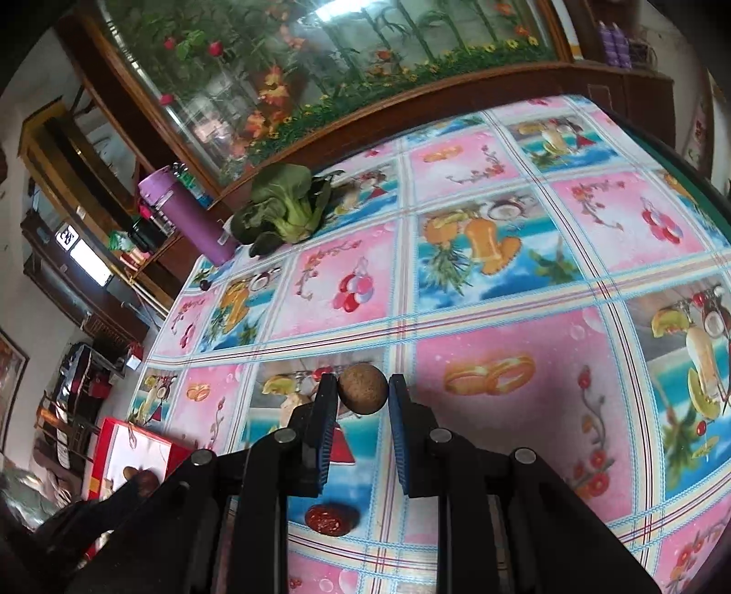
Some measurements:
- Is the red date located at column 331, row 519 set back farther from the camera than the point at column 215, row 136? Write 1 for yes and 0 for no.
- 0
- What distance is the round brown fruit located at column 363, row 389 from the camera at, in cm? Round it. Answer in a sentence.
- From the look of it, the round brown fruit located at column 363, row 389 is 11 centimeters from the camera.
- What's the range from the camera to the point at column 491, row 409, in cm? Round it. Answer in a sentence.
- From the look of it, the point at column 491, row 409 is 13 centimeters from the camera.
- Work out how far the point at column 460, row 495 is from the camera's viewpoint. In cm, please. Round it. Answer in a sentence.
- The camera depth at the point at column 460, row 495 is 5 centimeters.
